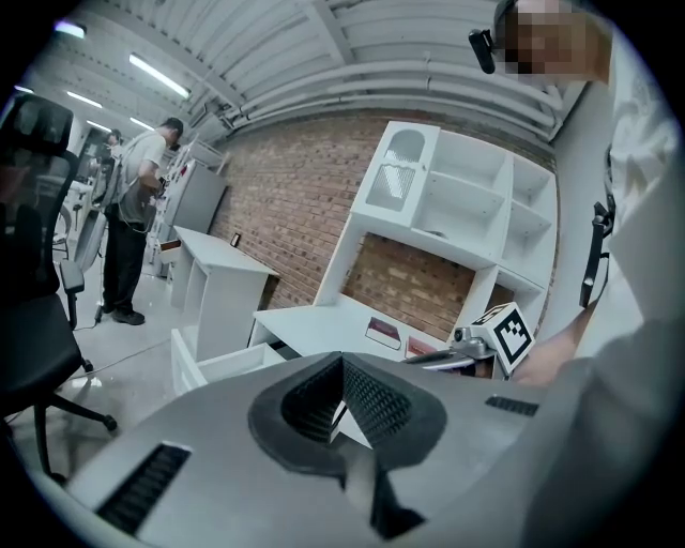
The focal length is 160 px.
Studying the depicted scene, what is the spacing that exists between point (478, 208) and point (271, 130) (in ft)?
8.68

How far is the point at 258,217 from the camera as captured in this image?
152.7cm

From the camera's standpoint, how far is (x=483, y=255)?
54.8cm

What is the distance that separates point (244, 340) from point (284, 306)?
1.534 ft

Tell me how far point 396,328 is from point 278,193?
1558mm

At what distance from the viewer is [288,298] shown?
4.152ft

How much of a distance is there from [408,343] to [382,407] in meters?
0.75

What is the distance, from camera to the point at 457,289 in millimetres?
823

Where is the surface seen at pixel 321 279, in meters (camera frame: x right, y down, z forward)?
(-0.141, 0.053, 1.169)

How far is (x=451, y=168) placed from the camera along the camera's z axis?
2.712 ft

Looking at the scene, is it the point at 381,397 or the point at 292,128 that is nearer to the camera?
the point at 381,397

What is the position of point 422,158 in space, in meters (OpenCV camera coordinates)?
(0.405, -0.569, 0.661)

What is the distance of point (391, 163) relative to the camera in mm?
723

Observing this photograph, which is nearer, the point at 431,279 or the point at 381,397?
the point at 381,397

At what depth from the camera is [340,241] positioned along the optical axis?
790mm

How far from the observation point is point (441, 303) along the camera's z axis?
85.2 centimetres

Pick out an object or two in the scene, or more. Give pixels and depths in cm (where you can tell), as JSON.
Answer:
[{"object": "drawer", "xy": [219, 365], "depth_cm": 36.4}, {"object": "person", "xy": [140, 215]}]

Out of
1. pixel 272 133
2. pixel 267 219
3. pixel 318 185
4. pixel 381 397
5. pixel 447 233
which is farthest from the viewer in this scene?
pixel 272 133
